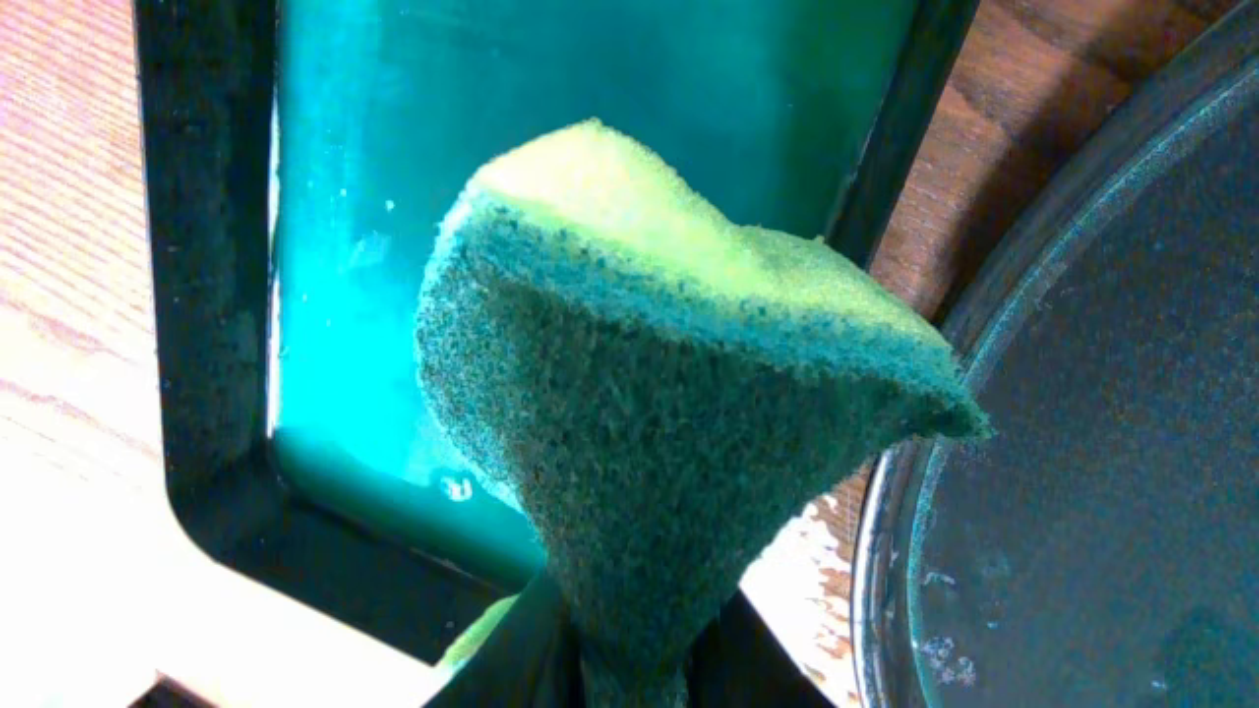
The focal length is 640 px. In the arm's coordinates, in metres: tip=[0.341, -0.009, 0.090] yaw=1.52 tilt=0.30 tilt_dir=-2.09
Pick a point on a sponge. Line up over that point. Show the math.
Sponge: at (669, 394)
Going straight down, the gripper lands at: (627, 579)
Gap right in the image ≈ 0.010 m
Gap up in the image ≈ 0.039 m
Image right, in the arm's axes = (cos(yaw), sin(yaw)) = (cos(1.52), sin(1.52)) = (0.051, 0.999)
Image up, in the arm's axes = (-sin(yaw), cos(yaw)) = (-0.999, 0.051)
Move = gap right * image right + gap up * image up = 0.010 * (0.051, 0.999) + 0.039 * (-0.999, 0.051) = (-0.038, 0.012) m
Goal = tip + move = (0.341, -0.009) + (-0.038, 0.012) = (0.303, 0.003) m
Length of the move = sqrt((-0.038)^2 + 0.012^2) = 0.040 m
Lined up before moving (within 0.02 m)? 0.040 >= 0.02, so no
